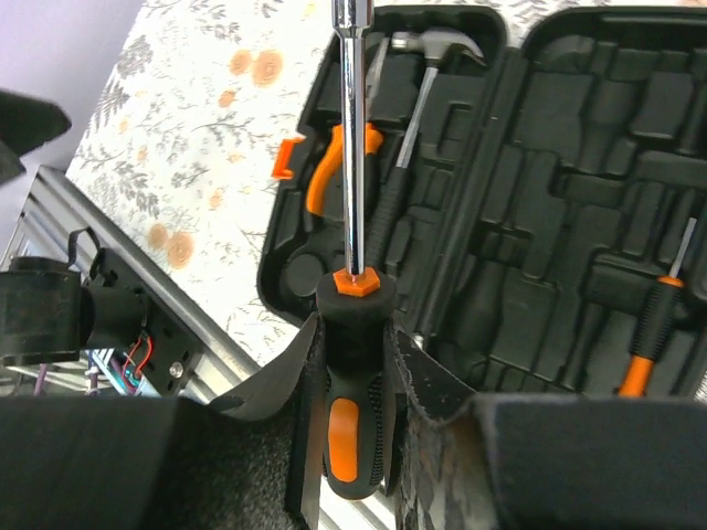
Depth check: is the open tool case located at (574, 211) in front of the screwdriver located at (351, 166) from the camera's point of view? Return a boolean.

false

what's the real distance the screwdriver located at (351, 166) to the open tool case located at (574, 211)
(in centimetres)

19.7

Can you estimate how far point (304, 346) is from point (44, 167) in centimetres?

65.4

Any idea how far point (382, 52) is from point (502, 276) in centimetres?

19.8

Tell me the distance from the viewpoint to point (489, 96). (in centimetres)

27.9

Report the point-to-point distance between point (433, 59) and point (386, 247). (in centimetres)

14.0

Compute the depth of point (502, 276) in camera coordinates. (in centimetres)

28.1

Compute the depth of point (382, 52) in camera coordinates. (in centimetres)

33.6

